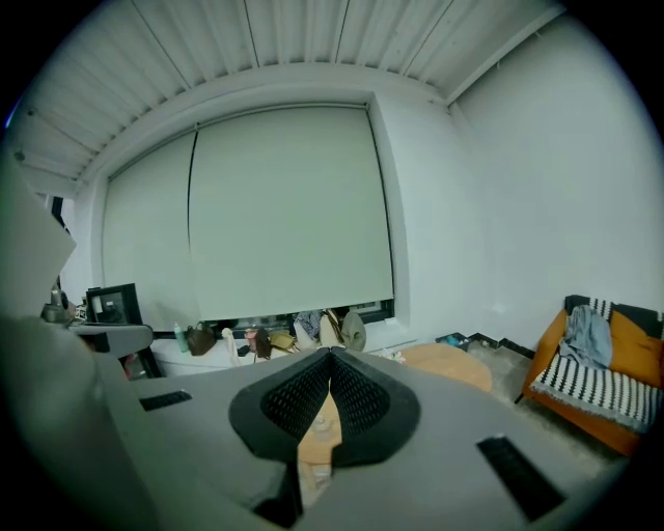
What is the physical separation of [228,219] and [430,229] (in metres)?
1.623

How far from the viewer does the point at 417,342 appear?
1157 millimetres

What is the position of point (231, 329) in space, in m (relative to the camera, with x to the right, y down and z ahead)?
(-0.977, 0.611, 1.345)

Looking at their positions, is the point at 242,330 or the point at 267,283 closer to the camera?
the point at 267,283

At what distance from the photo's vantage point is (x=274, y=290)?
1.191m

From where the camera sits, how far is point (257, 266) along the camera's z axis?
1164 mm

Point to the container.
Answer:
(320, 423)

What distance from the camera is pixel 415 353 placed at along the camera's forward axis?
30.59 inches

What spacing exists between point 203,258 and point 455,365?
1.851 metres

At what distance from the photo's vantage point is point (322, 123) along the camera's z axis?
117.3 cm

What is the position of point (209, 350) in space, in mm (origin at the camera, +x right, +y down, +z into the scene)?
(-1058, 718, 1070)

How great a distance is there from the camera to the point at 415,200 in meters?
1.096

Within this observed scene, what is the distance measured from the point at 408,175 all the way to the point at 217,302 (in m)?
1.875

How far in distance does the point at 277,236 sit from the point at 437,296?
1388mm

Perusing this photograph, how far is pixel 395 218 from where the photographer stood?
1194 mm

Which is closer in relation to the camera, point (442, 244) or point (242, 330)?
point (442, 244)

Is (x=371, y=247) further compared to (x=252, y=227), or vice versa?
(x=371, y=247)

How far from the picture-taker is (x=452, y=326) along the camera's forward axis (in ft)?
3.936
